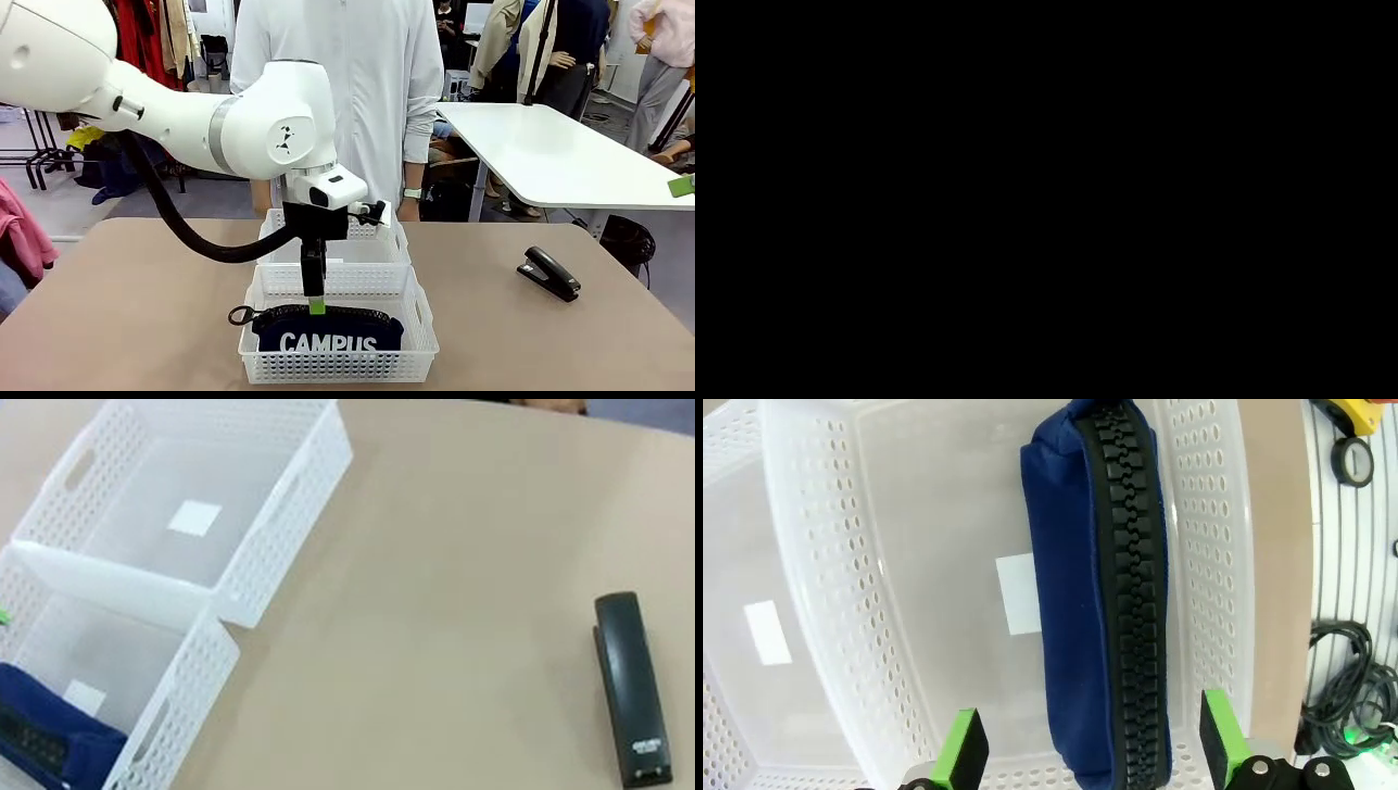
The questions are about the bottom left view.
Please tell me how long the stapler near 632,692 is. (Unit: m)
Roughly 0.119m.
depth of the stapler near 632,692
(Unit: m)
Roughly 0.419m.
